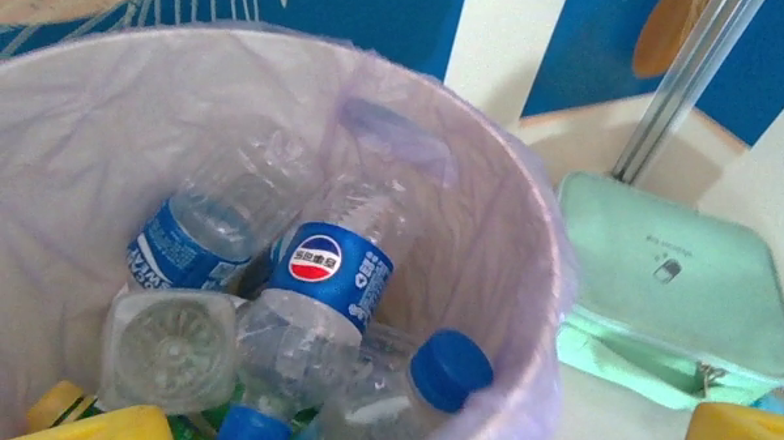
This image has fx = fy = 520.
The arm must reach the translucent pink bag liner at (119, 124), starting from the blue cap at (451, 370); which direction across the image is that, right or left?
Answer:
left
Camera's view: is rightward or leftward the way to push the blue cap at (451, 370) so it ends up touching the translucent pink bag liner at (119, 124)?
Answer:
leftward
